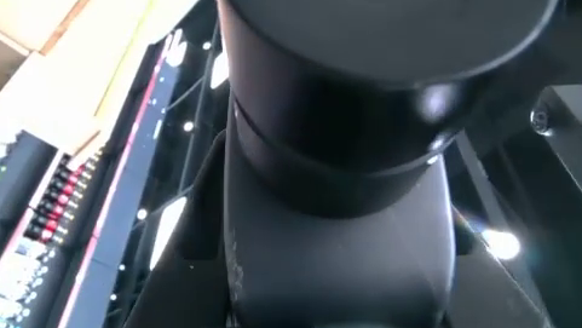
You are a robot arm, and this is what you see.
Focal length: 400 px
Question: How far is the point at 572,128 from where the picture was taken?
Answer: It's 20.5 cm away.

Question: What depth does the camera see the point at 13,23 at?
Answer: Roughly 66.1 cm from the viewpoint.

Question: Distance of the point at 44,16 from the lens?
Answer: Depth: 65.5 cm.

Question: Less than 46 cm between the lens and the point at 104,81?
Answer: no

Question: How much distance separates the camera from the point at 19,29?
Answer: 67.0 cm from the camera.

